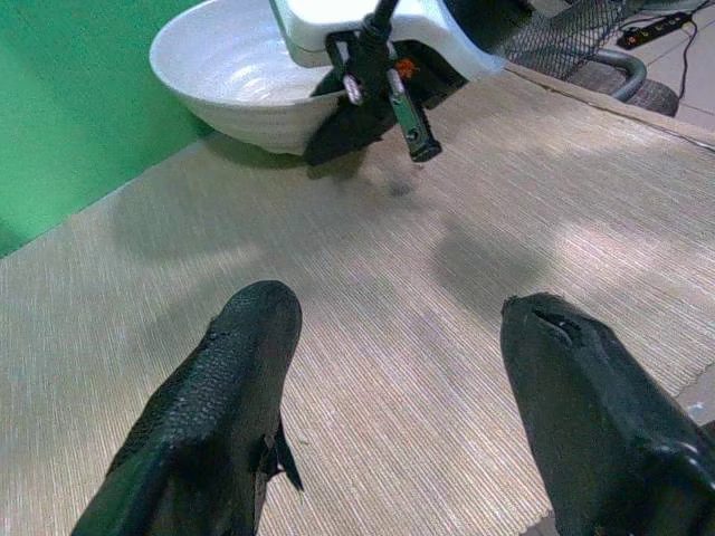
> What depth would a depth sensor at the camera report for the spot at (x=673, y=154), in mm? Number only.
230
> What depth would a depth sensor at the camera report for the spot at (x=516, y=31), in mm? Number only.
189
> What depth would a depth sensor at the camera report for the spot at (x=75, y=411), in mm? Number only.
237
